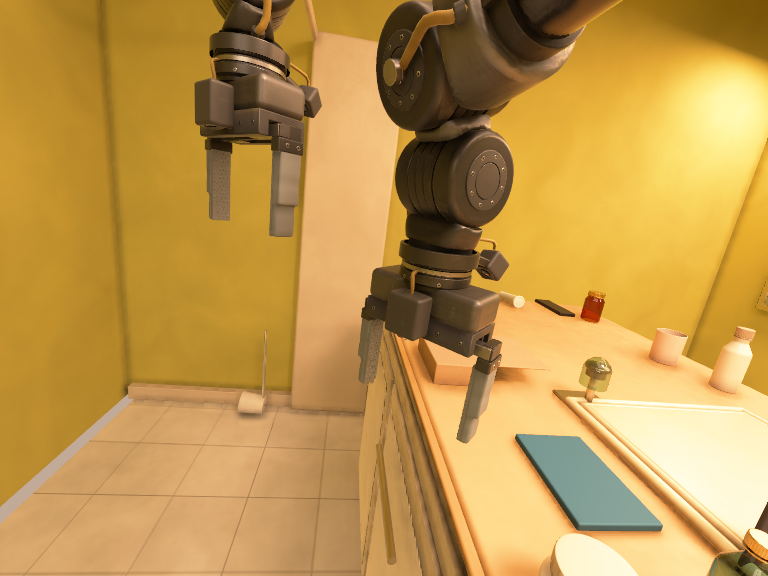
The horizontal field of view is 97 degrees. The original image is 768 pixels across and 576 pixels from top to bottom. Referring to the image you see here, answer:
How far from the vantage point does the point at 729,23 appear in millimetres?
1792

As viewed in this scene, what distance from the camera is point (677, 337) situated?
0.983 meters

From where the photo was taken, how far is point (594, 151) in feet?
6.228

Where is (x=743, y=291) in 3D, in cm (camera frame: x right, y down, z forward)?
(213.6, 2.1, 201.8)

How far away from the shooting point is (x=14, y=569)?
1.089 metres

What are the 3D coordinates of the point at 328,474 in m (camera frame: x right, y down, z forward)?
(-0.264, 0.886, 1.612)

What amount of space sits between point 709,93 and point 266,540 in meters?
3.077

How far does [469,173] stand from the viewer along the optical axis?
0.787 feet

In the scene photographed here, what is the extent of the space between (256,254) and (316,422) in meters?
1.017

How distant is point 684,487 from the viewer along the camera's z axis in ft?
1.635

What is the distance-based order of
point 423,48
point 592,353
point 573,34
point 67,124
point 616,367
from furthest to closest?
point 67,124 → point 592,353 → point 616,367 → point 423,48 → point 573,34

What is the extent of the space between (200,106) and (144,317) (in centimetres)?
202.0

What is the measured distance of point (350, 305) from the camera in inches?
75.32

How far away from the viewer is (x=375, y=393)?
119.9 cm

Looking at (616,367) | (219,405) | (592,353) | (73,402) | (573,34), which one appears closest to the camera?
(573,34)

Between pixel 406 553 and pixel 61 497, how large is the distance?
156.1 centimetres

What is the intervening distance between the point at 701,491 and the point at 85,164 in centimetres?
224.5

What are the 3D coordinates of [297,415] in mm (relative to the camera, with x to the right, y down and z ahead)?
(-511, 753, 2007)

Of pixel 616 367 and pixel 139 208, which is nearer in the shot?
pixel 616 367

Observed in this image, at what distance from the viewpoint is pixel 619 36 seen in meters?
1.758

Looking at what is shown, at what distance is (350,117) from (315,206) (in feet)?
1.526

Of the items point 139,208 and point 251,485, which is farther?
point 139,208

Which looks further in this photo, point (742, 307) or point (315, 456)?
point (742, 307)
